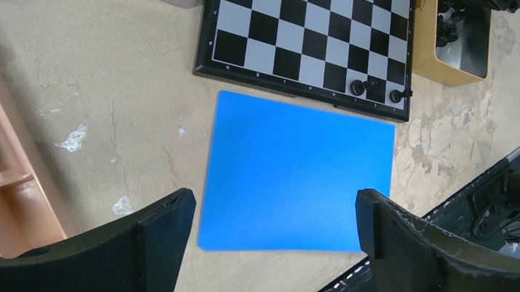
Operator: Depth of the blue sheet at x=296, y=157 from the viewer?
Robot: 351 mm
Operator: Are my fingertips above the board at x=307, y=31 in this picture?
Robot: no
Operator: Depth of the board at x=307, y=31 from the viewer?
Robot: 355 mm
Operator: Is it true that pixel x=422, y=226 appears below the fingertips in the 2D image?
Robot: yes
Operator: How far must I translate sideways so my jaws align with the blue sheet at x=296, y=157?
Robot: 9 mm right
